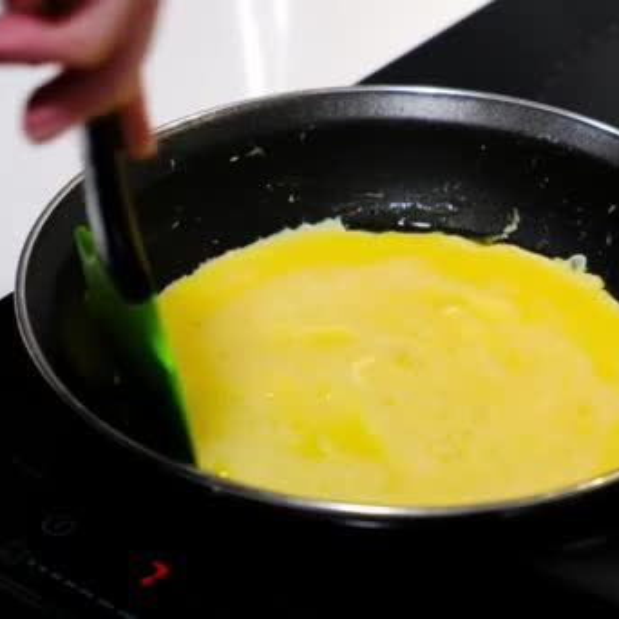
Between the non-stick pan interior located at (428, 192) and the green spatula head located at (138, 355), which is nearer the lens? Answer: green spatula head
Let me check the distance from the non-stick pan interior located at (428, 192) to the yellow egg liquid located at (409, 370). Measure in centimeters. Digits only. Answer: 12.0
